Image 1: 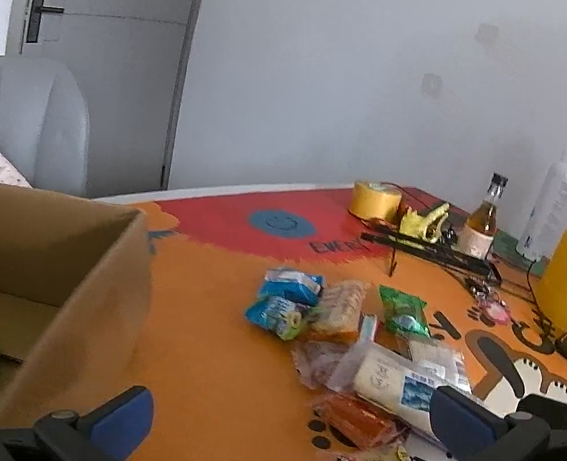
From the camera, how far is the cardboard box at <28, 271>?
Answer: 11.8 inches
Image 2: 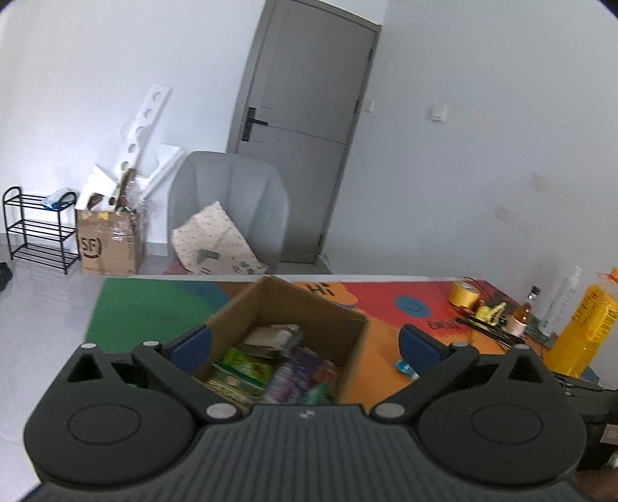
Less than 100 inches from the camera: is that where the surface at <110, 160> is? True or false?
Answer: True
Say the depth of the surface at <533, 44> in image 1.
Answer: 30.9 inches
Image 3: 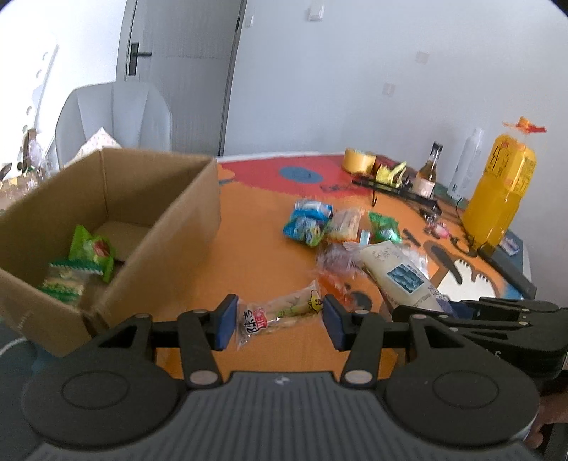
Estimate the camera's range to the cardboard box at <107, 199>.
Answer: 11.0 inches
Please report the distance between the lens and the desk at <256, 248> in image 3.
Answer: 12.4 inches
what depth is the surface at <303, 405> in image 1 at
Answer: 11.4 inches
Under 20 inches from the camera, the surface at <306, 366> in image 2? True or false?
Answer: True
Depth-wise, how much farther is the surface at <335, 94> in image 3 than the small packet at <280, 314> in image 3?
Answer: 37.5 inches
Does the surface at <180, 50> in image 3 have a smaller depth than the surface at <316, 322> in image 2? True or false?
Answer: False
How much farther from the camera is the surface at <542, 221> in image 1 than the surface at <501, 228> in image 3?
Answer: 11.3 inches
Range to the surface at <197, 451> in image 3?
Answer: 1.4 inches
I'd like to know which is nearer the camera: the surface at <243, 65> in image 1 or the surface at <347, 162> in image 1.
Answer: The surface at <347, 162> in image 1
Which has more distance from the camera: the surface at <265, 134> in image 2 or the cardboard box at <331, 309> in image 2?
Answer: The surface at <265, 134> in image 2
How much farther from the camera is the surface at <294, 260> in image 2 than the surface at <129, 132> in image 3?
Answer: 59.9 inches
